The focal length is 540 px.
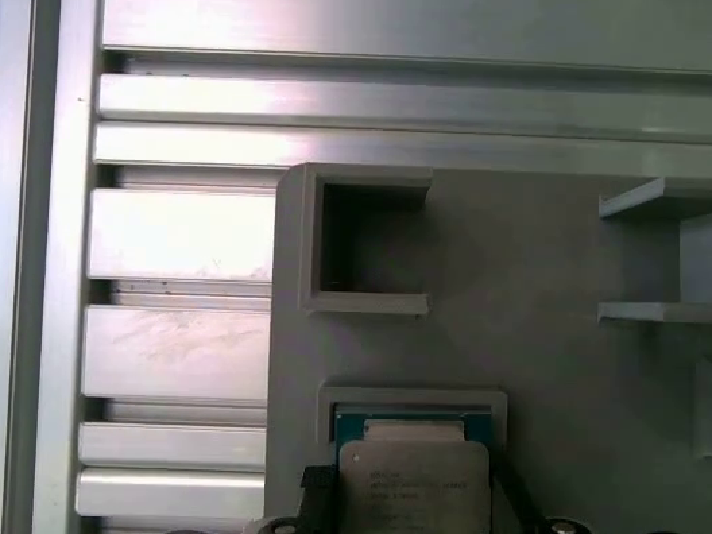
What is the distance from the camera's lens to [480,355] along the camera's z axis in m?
0.17

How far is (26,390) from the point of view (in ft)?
0.61

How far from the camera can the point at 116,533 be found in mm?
184

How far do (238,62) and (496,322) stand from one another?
127mm

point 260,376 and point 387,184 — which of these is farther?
point 260,376

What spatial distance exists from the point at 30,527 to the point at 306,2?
0.20 m

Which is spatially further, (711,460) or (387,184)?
(711,460)

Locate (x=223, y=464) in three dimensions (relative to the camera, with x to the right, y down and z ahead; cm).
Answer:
(-4.5, 6.7, 18.2)

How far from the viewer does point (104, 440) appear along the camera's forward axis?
0.18 metres

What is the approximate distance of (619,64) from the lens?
7.22 inches

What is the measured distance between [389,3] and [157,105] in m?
0.09

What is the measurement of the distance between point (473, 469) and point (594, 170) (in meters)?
0.11

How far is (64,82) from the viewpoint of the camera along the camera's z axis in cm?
18.9

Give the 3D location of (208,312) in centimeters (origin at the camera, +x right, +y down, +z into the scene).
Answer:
(-5.0, 1.5, 18.5)

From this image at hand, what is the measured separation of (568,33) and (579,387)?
12.3 cm

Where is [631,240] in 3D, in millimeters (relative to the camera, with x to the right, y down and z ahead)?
(92, -9, 174)

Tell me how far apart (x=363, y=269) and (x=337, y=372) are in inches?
1.37

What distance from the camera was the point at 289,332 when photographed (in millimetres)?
175

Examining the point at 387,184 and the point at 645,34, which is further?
the point at 645,34

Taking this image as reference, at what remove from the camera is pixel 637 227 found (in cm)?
17.4

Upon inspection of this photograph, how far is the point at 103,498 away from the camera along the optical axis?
18.3 cm
